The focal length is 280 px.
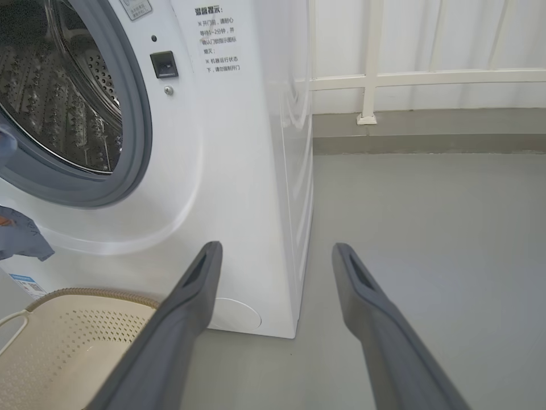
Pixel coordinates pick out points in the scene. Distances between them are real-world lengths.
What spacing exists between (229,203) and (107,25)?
20.0cm

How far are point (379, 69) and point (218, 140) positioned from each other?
93.6 centimetres

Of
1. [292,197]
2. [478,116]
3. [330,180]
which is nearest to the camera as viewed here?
[292,197]

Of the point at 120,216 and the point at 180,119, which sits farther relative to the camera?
the point at 120,216

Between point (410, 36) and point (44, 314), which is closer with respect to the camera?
point (44, 314)

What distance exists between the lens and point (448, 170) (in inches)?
34.03

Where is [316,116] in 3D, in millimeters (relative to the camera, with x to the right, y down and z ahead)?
(178, -357, 1130)

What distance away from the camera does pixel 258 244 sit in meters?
0.343

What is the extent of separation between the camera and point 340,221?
735 millimetres

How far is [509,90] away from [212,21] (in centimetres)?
127.2

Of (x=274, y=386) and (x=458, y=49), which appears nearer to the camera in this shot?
(x=274, y=386)

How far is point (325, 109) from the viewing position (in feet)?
3.670

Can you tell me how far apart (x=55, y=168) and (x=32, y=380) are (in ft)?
1.188

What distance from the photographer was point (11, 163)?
383 mm

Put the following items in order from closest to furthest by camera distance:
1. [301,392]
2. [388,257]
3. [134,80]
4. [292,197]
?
[134,80]
[292,197]
[301,392]
[388,257]

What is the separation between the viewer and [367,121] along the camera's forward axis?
102.5cm

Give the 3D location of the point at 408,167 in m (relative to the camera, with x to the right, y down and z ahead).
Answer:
(0.443, -0.120, 0.908)

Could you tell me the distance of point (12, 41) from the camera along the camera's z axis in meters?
0.470

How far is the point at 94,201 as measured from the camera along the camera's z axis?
37.6cm

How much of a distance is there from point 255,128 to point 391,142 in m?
0.836

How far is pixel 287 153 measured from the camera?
0.322 meters

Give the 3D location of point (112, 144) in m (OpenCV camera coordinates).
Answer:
(-0.349, -0.132, 0.596)

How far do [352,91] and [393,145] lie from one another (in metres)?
0.272
